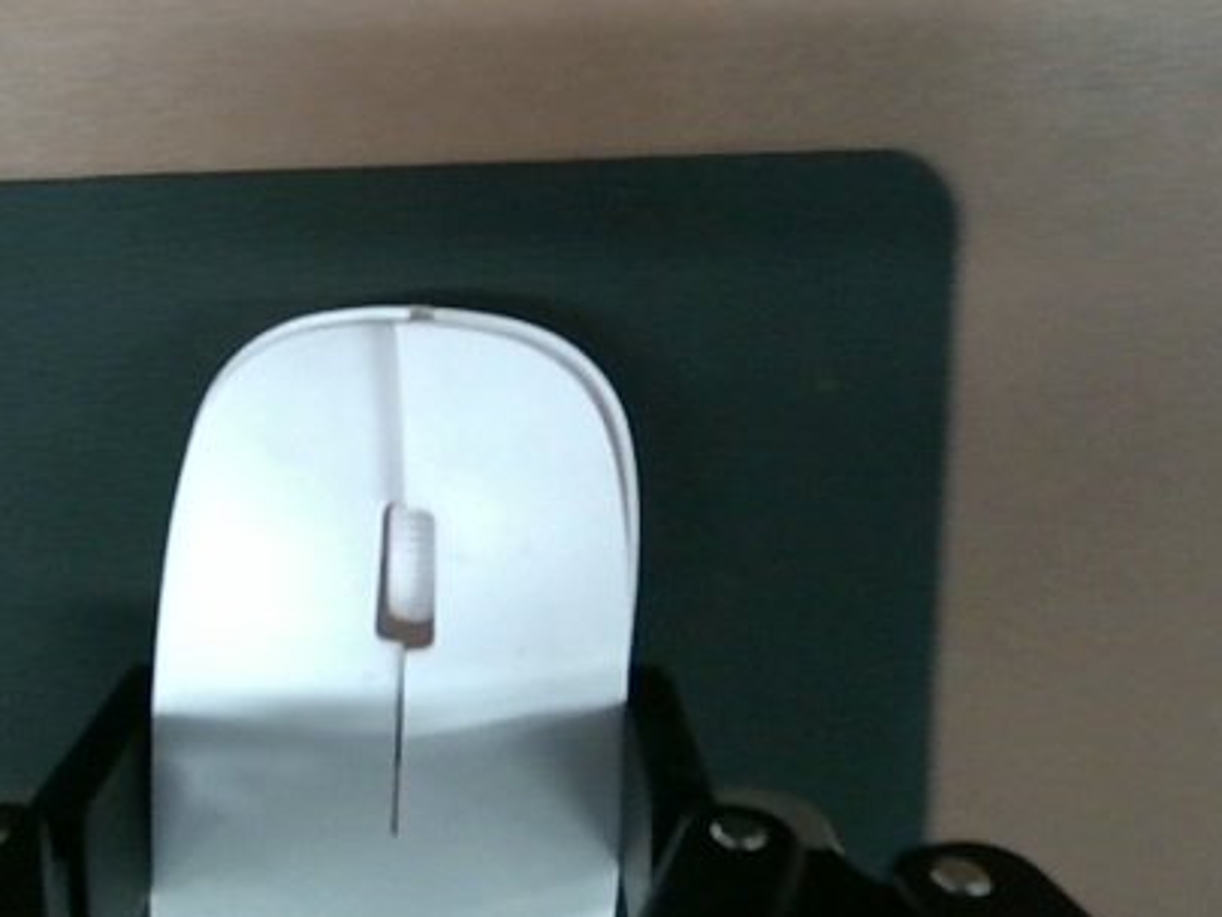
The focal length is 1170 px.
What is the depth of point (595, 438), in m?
0.14
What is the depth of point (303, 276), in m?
0.16
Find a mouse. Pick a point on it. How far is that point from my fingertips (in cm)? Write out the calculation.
Where the fingertips would meet: pixel (394, 762), depth ≈ 16.4 cm
Mouse: pixel (402, 556), depth ≈ 13.7 cm
Forward = object depth - fingertip depth = 13.7 - 16.4 = -2.7 cm
Right of the fingertips ≈ 0.3 cm
Down from the fingertips ≈ -3.5 cm
Straight-line distance = sqrt(forward^2 + right^2 + down^2) = sqrt((-2.7)^2 + 0.3^2 + (-3.5)^2) = 4.4 cm
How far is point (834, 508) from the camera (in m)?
0.17
